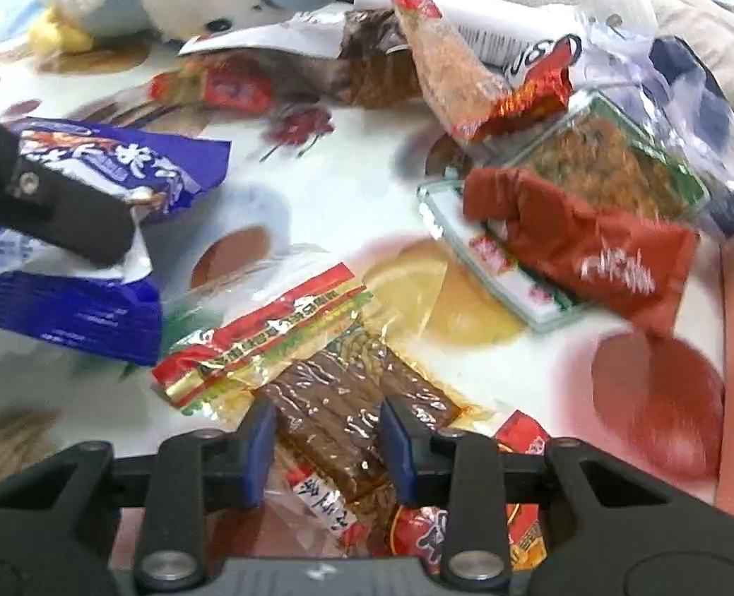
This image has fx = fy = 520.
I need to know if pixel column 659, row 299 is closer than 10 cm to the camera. No.
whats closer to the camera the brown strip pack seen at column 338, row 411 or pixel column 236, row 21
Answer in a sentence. Of the brown strip pack seen at column 338, row 411 and pixel column 236, row 21, nearest the camera position is the brown strip pack seen at column 338, row 411.
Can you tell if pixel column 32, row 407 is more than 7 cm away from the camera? Yes.
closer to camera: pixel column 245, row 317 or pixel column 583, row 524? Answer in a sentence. Between pixel column 245, row 317 and pixel column 583, row 524, the lens is nearest to pixel column 583, row 524.
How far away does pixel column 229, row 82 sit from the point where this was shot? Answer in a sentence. The camera sees pixel column 229, row 82 at a depth of 28.5 cm.
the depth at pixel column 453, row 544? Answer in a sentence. Pixel column 453, row 544 sits 6.3 cm from the camera.
